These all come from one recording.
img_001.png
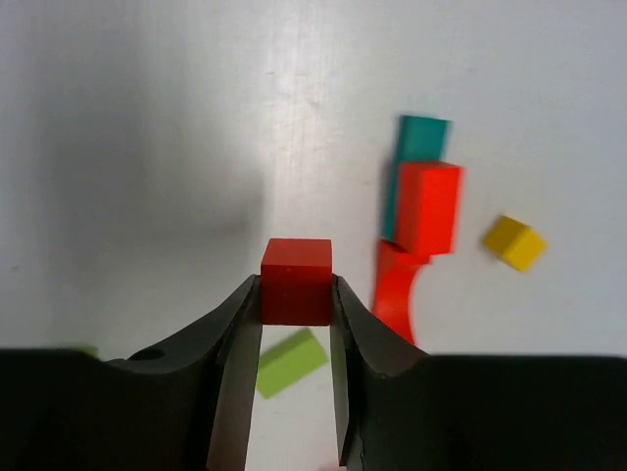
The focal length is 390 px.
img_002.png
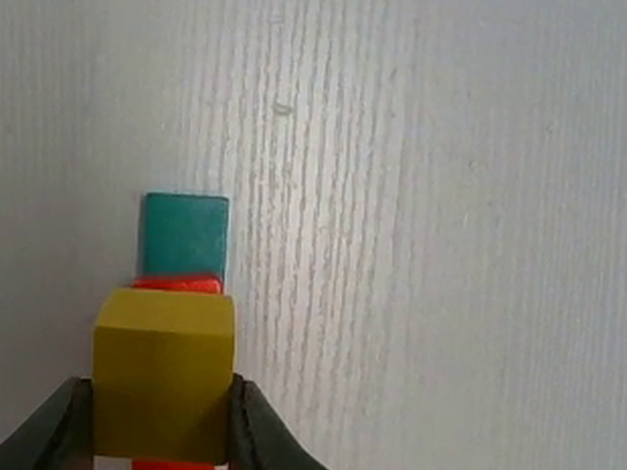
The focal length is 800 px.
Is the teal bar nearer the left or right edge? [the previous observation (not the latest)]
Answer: right
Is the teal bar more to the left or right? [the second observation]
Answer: left
